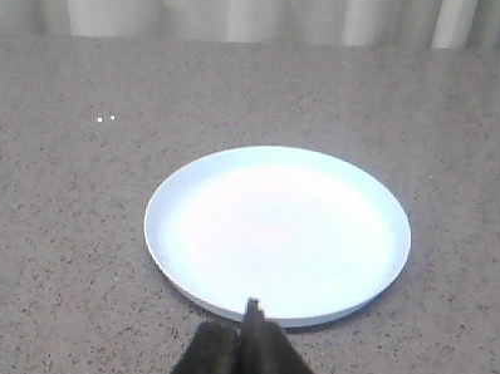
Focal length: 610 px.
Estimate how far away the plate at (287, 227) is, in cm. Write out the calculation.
Actual size ≈ 18.1 cm
Edge pixels: (144, 216), (407, 254)
Size in pixels = √((407 − 144)² + (254 − 216)²) = 266 px
Depth = focal length × actual size / size in pixels = 610 × 18.1 / 266 = 41.5 cm
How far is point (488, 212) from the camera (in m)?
0.472
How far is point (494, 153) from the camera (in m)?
0.535
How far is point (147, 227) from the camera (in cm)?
41.8
